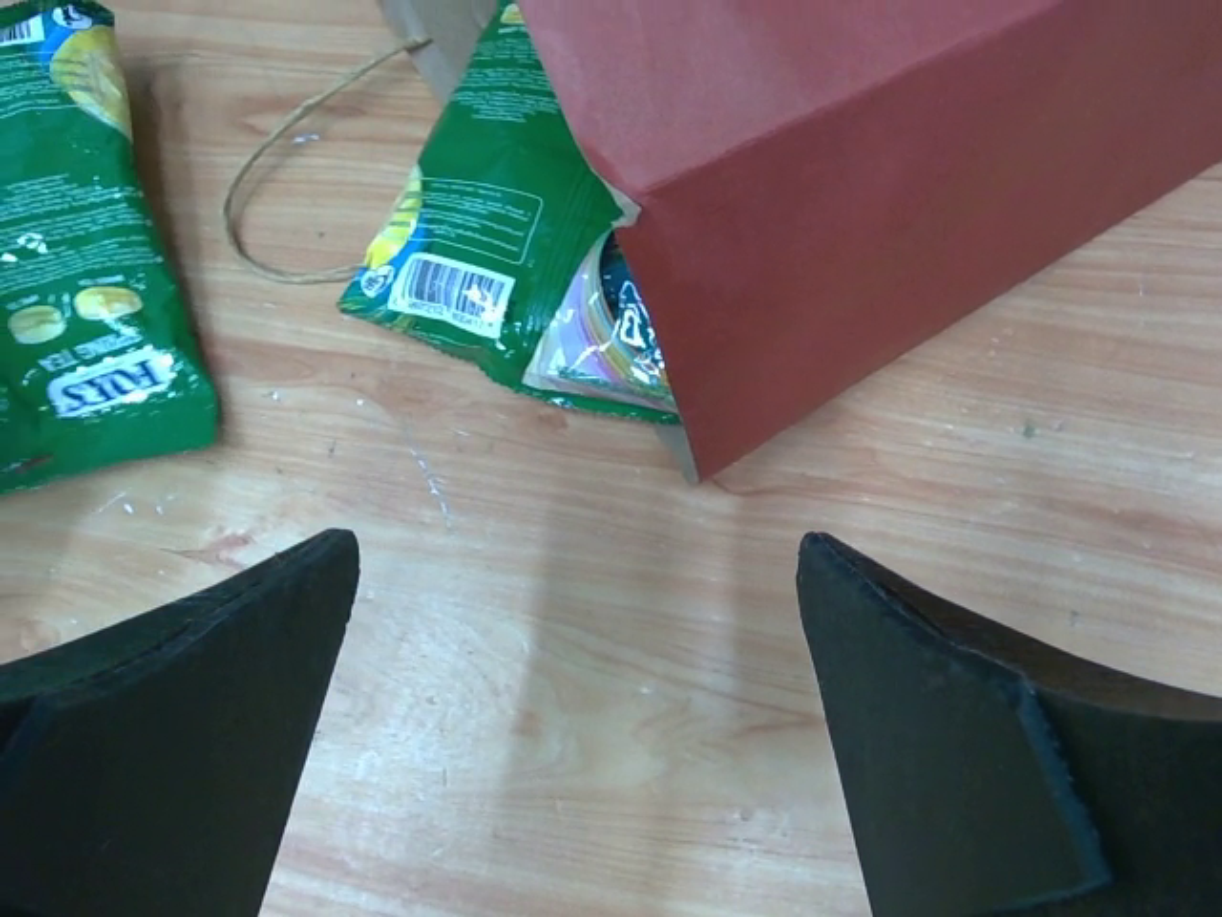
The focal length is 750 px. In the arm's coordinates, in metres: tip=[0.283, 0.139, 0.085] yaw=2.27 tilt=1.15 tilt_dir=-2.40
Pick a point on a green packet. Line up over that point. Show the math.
Green packet: at (104, 377)
Spot straight below the gripper: (604, 589)
Error right in the image ~ -0.157 m
Error up in the image ~ 0.064 m
Image right, in the arm's axes = (cos(yaw), sin(yaw)) = (cos(2.27), sin(2.27)) = (-0.644, 0.765)
Image up, in the arm's axes = (-sin(yaw), cos(yaw)) = (-0.765, -0.644)
Move = error right * image right + error up * image up = -0.157 * (-0.644, 0.765) + 0.064 * (-0.765, -0.644) = (0.052, -0.161) m
New position = tip + move = (0.283, 0.139) + (0.052, -0.161) = (0.335, -0.022) m
Length of the move = sqrt(0.052**2 + (-0.161)**2) = 0.169 m
Already lined up (within 0.02 m)? 0.169 >= 0.02, so no
